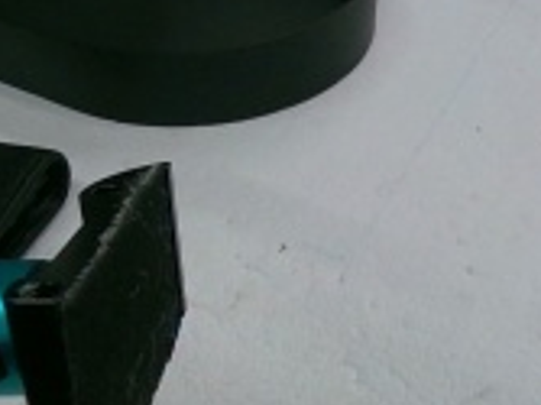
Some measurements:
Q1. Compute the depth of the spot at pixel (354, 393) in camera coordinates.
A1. Looks like 17.3 cm.

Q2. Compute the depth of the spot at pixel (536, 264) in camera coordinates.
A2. Looks like 20.2 cm.

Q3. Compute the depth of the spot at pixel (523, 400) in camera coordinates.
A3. Looks like 16.8 cm.

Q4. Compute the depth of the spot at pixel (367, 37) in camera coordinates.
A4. Looks like 28.4 cm.

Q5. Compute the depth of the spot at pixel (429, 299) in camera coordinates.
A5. Looks like 19.4 cm.

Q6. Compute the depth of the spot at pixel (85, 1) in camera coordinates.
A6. Looks like 32.9 cm.

